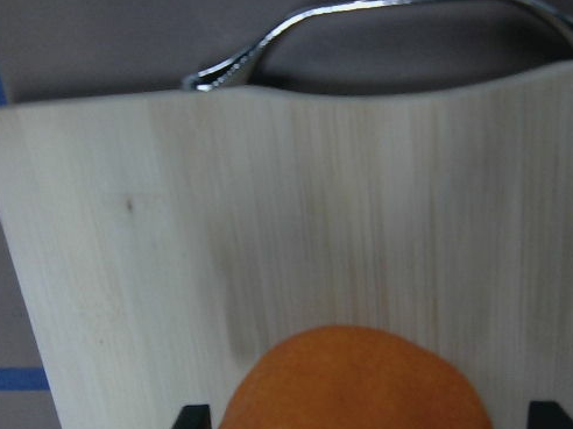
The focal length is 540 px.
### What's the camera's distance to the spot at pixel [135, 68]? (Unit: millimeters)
157 millimeters from the camera.

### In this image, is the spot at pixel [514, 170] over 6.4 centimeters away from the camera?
Yes.

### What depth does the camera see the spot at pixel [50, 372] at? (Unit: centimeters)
I'd say 18.2 centimeters.

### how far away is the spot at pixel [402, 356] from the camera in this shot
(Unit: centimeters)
The spot at pixel [402, 356] sits about 14.2 centimeters away.

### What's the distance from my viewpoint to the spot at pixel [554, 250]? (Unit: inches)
It's 5.5 inches away.

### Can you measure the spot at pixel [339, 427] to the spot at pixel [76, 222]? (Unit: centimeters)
That's roughly 10.2 centimeters.

